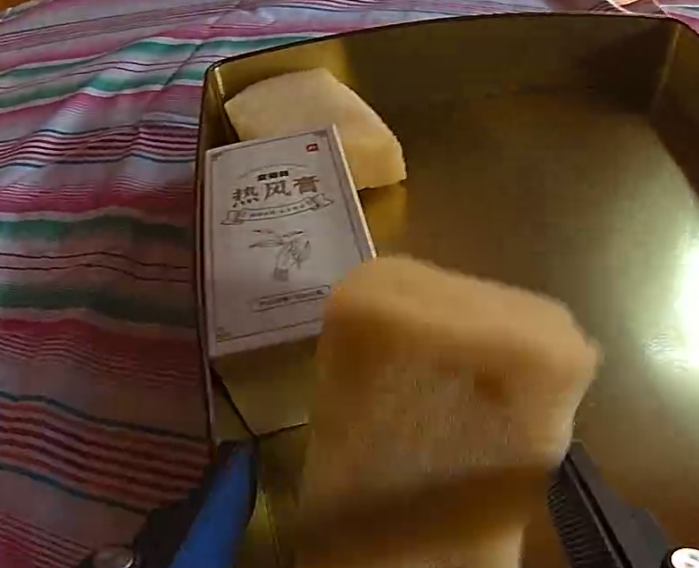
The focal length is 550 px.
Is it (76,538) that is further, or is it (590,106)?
(590,106)

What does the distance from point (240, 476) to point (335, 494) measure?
20 millimetres

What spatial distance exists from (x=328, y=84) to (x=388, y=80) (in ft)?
0.131

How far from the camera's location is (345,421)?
0.107m

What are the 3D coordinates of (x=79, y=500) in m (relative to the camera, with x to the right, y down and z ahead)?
(-0.099, 0.076, 0.169)

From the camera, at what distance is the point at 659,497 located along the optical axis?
0.154 m

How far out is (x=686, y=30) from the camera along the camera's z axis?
9.88 inches

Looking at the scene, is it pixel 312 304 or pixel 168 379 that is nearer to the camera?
pixel 312 304

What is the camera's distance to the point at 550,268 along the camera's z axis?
21.6 cm

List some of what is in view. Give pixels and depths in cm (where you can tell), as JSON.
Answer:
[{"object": "white box", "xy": [278, 232], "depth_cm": 16.8}, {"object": "yellow sponge", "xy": [447, 394], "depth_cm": 10.1}, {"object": "pale sponge", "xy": [313, 118]}]

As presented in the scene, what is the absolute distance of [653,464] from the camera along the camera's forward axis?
161 mm

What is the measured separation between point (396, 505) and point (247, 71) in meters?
0.218

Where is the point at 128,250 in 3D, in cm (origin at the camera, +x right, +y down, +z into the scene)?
(-10.5, -1.6, 24.4)

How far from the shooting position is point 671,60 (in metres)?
0.271

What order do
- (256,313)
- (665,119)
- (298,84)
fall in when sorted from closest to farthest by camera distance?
(256,313) < (298,84) < (665,119)

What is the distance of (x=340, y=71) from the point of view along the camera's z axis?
0.265 m

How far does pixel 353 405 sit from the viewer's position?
0.348ft

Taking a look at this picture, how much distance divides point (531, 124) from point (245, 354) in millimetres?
209
